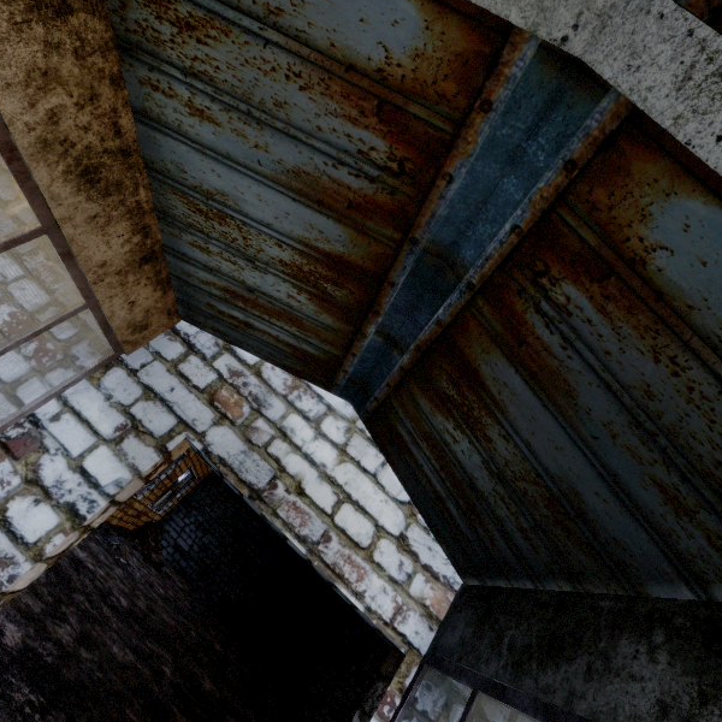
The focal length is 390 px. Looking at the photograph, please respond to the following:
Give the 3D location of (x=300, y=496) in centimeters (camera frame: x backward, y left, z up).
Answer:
(-324, 51, -113)

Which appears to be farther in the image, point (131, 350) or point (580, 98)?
point (131, 350)

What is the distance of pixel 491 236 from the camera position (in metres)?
1.73

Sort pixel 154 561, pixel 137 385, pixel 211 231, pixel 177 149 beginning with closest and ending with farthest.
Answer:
pixel 177 149, pixel 211 231, pixel 137 385, pixel 154 561

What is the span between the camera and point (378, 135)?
63.9 inches

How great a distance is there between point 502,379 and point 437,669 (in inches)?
84.7

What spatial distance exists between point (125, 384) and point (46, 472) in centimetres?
82

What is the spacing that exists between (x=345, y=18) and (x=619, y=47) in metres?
0.89

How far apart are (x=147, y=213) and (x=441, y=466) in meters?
2.66

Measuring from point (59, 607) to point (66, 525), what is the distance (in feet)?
12.9

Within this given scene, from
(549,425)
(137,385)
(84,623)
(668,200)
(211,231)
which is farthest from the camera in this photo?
(84,623)

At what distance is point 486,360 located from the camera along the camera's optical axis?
2057 millimetres

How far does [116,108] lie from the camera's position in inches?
74.1

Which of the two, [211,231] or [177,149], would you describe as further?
[211,231]

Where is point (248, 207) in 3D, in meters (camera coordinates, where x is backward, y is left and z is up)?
(-2.21, 0.66, 0.90)

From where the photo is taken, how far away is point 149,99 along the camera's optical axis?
1.88 metres

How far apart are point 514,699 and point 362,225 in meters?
2.55

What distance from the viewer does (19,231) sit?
1.99 metres

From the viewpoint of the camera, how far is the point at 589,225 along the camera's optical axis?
4.56 feet

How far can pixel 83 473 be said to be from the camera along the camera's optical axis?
2.89 meters

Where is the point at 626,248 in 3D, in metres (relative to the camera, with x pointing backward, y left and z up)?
(-1.32, -0.90, 0.39)

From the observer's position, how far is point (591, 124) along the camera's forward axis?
1.26 meters

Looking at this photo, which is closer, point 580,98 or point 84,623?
point 580,98
